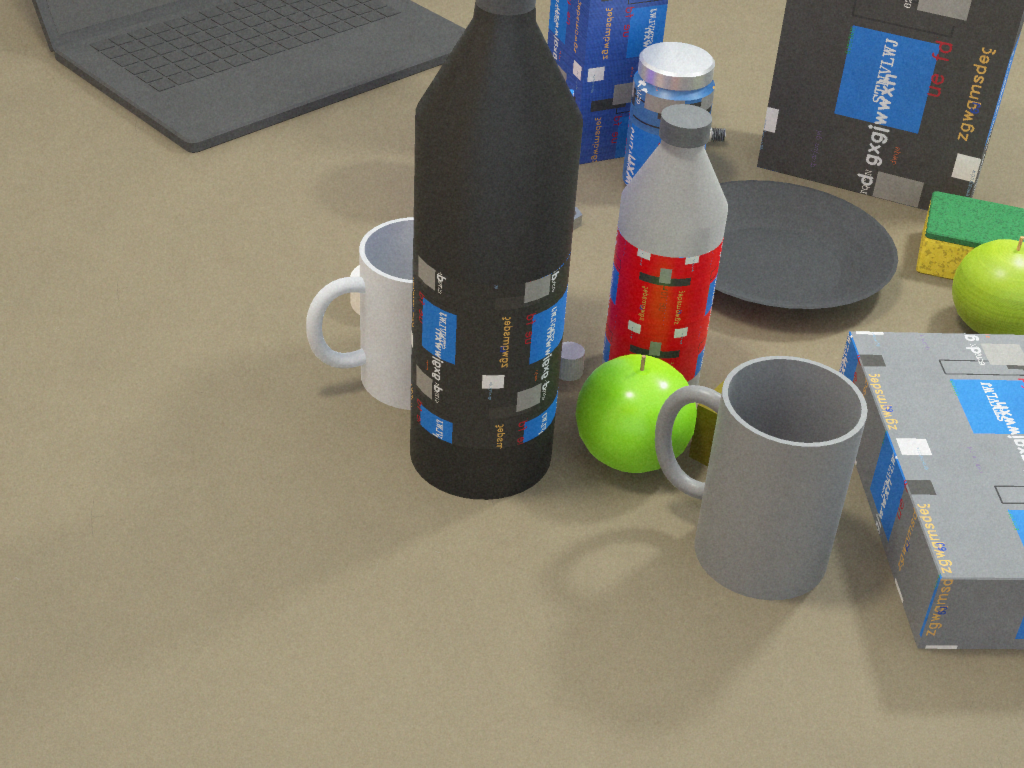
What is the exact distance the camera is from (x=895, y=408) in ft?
2.893

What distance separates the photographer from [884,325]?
1046 mm

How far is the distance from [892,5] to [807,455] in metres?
0.477

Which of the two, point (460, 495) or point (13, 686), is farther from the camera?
point (460, 495)

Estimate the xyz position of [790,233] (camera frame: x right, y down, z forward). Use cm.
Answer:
(21.3, -11.5, 112.8)

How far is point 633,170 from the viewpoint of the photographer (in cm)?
115.3

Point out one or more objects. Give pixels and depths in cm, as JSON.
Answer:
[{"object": "mug", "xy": [768, 478], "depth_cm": 77.5}, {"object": "laptop", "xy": [240, 56], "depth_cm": 129.2}]

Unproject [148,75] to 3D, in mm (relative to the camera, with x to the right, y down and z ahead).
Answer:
(-310, -263, 1255)

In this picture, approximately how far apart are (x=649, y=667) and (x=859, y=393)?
18.6 centimetres

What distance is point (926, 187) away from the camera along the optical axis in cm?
116.3

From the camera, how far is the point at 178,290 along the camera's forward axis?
3.386ft

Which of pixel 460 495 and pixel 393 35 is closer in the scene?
pixel 460 495

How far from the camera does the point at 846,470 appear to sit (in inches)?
30.89

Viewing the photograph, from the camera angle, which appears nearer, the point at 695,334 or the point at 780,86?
the point at 695,334

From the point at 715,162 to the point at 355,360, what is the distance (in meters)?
0.421

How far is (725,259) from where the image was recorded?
3.591ft

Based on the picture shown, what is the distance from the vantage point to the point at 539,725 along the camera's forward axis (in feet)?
2.461

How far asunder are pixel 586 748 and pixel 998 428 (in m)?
0.324
